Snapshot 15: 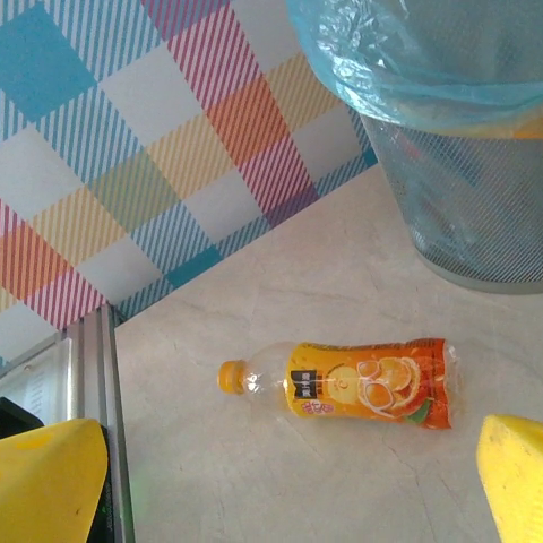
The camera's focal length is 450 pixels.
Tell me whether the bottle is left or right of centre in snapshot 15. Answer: Right.
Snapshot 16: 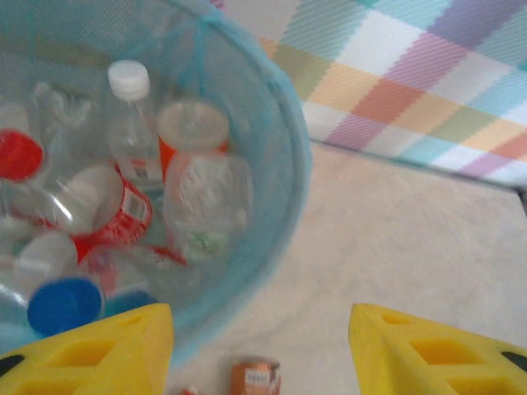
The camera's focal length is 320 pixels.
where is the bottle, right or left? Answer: Left.
